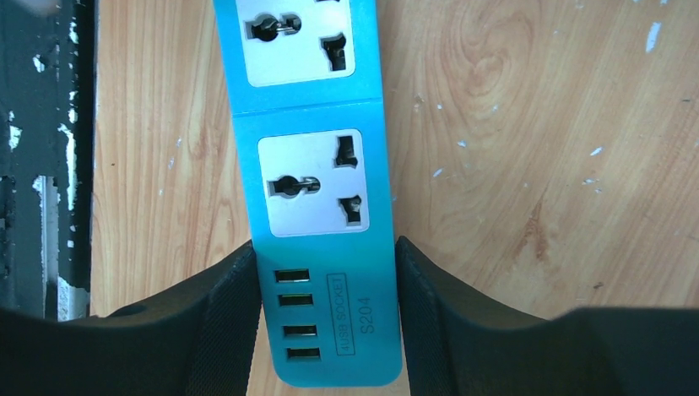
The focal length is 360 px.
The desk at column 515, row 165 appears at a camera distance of 134 millimeters.
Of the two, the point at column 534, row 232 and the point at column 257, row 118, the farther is the point at column 534, row 232.
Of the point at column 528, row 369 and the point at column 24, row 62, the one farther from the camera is the point at column 24, row 62.
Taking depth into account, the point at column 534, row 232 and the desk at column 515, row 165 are 27 millimeters apart.
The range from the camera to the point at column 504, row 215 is 139 millimeters.
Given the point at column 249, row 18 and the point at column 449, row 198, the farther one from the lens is the point at column 449, row 198.
